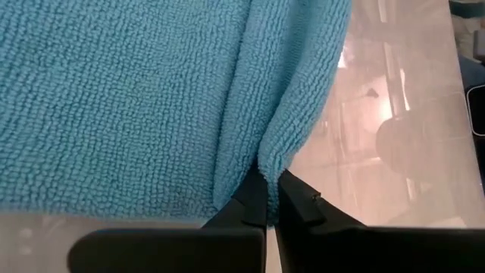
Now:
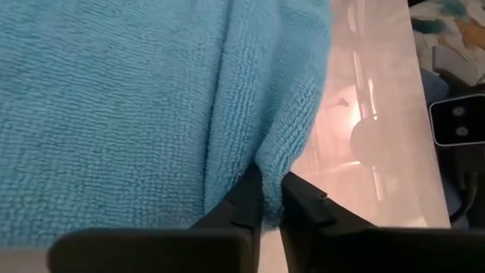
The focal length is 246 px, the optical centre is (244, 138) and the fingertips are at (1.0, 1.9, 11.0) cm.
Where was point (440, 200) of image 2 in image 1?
[479, 197]
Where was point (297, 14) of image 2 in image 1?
out of view
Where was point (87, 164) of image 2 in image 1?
[103, 139]
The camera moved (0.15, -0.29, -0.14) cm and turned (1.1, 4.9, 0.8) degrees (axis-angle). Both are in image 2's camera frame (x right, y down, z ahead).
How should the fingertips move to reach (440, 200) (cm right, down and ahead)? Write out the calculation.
In image 1: (479, 197)
Lens distortion: small
Without the rotation = (479, 197) rotated by (-1.1, -4.9, -0.8) degrees = (443, 195)
Shift in y = 195 - 200 = -5 px, too small to triangulate
Depth by eye: about 23.0 cm
Right of the camera: about 18.6 cm
Down from the camera: about 5.8 cm
From the fingertips = (right, down, depth) - fingertips = (18.6, 5.8, 23.0) - (1.0, 1.9, 11.0) = (17.6, 3.9, 12.0) cm
Between the fingers? no
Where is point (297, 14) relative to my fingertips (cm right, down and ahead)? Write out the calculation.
In image 1: out of view, so can't triangulate
Depth by eye: about 14.7 cm
Right of the camera = (x - centre x) * depth / focal length = (297 - 244) * 14.7 / 246 = 3.2 cm
Down from the camera = (y - centre y) * depth / focal length = (14 - 138) * 14.7 / 246 = -7.4 cm
From the fingertips = (right, down, depth) - fingertips = (3.2, -7.4, 14.7) - (1.0, 1.9, 11.0) = (2.2, -9.3, 3.7) cm
Between the fingers? no
